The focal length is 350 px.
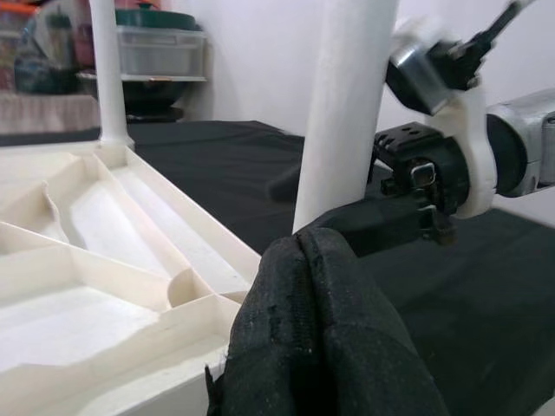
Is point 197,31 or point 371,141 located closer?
point 371,141

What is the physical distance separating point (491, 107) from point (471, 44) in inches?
2.52

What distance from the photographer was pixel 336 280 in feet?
0.223

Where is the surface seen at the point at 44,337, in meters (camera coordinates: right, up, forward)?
(-0.144, -0.077, 0.215)

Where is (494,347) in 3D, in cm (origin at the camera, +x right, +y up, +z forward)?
(15.2, -9.8, 25.1)

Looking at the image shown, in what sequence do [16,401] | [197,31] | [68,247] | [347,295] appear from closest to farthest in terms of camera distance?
[347,295], [16,401], [68,247], [197,31]

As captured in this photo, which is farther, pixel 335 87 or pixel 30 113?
pixel 30 113

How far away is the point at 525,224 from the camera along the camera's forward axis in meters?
0.488

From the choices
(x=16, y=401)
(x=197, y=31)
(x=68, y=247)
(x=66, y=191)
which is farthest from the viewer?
(x=197, y=31)

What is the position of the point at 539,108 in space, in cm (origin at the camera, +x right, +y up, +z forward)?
(14.3, 5.6, 19.5)

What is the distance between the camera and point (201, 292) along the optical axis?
227mm

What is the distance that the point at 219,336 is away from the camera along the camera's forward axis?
203mm

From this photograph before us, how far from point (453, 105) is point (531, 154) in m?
0.058

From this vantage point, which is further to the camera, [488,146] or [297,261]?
[488,146]

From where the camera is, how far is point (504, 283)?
0.334 metres

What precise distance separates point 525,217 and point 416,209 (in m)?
0.446

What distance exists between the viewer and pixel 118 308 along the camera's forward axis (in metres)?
0.239

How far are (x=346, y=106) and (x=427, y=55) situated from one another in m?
0.044

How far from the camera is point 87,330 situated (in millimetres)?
222

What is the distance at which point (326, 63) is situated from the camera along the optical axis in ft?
0.513

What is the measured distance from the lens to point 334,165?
169 millimetres

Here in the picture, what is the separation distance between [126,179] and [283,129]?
53.3 cm

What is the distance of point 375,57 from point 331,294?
0.124 m
